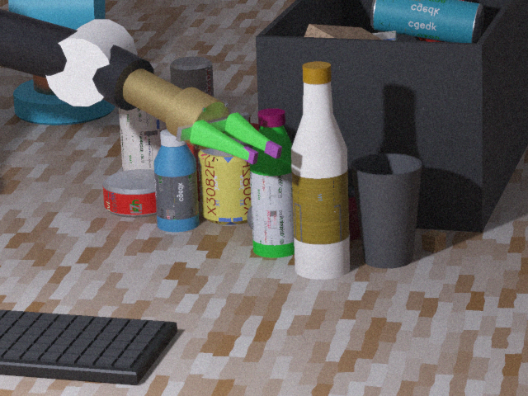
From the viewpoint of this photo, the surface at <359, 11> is 9 feet away.
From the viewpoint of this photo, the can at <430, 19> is 8 feet away.
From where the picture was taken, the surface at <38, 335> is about 7 feet away.
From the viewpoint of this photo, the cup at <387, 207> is 7 feet away.
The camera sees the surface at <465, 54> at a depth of 7 feet.
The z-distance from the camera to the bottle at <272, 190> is 7 feet.
